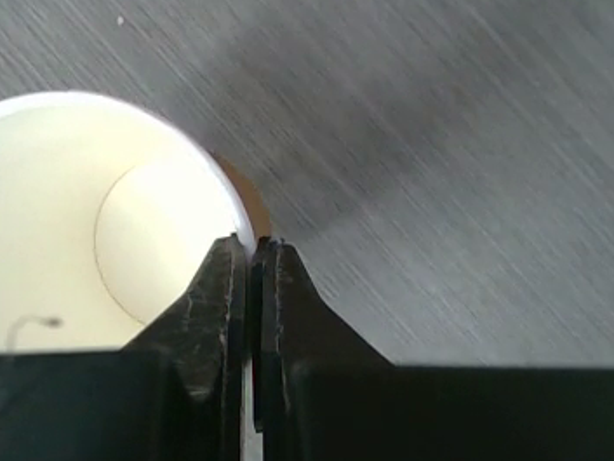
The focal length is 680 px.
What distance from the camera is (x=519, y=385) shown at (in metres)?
0.035

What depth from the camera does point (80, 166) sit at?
18.9 cm

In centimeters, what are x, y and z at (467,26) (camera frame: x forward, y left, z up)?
(26.3, -6.2, 7.9)

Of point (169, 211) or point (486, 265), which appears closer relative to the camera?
point (169, 211)

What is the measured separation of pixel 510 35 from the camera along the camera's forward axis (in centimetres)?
26.1

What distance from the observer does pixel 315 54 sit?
10.75 inches

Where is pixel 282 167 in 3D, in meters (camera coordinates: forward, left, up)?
(0.286, 0.010, 0.027)

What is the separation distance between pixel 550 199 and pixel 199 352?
8.65 inches

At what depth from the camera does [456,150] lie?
0.275 meters

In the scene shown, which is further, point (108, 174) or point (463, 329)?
point (463, 329)

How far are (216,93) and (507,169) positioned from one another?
0.122 metres

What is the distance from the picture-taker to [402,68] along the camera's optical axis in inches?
10.62

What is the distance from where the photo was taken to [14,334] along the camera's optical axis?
0.593 ft

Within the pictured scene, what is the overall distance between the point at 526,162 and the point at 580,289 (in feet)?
0.185

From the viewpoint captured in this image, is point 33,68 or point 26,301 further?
point 33,68

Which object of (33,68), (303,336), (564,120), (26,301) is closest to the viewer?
(303,336)

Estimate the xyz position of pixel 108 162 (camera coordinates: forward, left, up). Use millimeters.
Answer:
(198, 59, 20)

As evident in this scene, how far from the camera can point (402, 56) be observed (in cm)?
26.9

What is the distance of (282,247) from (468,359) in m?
0.181

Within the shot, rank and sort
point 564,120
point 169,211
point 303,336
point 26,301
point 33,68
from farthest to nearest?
point 33,68 → point 564,120 → point 169,211 → point 26,301 → point 303,336

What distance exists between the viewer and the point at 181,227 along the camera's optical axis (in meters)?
0.210

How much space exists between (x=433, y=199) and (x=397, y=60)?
0.058m

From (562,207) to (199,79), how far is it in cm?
15.7
